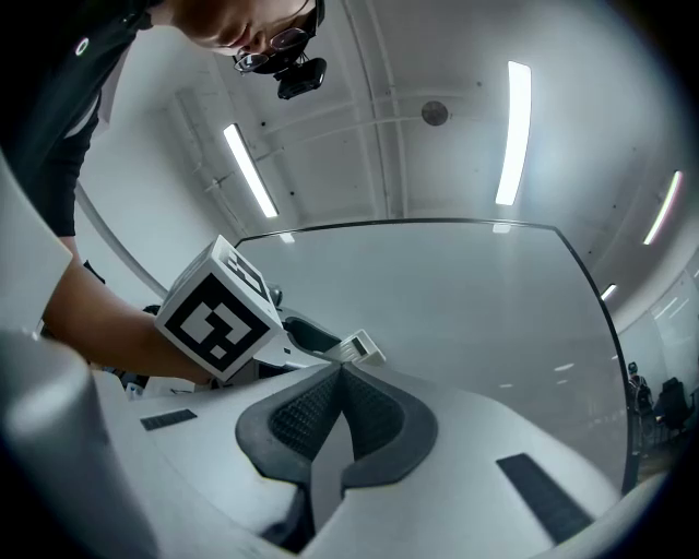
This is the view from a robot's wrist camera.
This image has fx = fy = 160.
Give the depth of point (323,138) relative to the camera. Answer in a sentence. Looking through the camera, point (323,138) is about 1.715 m away.
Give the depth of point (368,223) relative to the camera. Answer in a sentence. Looking through the camera, point (368,223) is about 0.499 m away.
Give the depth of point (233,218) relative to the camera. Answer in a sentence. Looking through the camera, point (233,218) is about 2.616 m away.
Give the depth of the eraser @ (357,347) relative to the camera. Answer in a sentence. Looking through the camera, the eraser @ (357,347) is about 0.199 m away.
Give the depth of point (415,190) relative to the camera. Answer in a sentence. Looking through the camera, point (415,190) is about 2.067 m away.
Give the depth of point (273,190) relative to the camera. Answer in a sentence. Looking through the camera, point (273,190) is about 2.340 m away.
